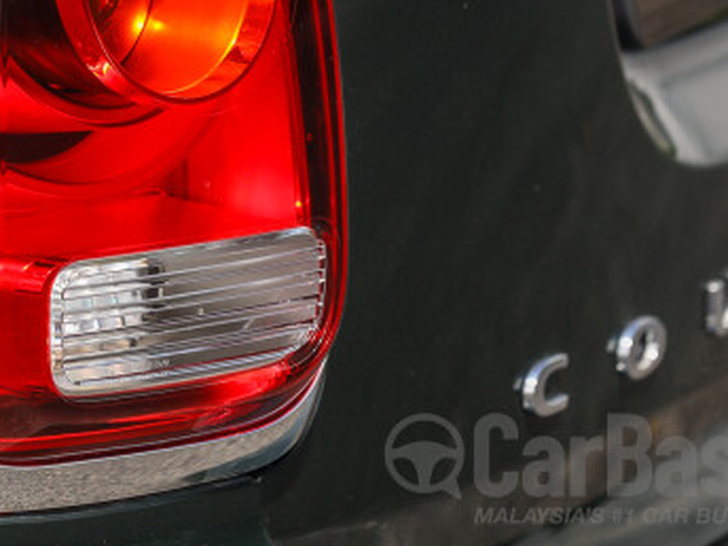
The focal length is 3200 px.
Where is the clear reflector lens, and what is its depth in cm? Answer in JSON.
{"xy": [183, 312], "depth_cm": 113.0}
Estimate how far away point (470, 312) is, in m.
1.247
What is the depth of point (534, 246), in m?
1.267
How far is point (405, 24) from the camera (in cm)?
121.5
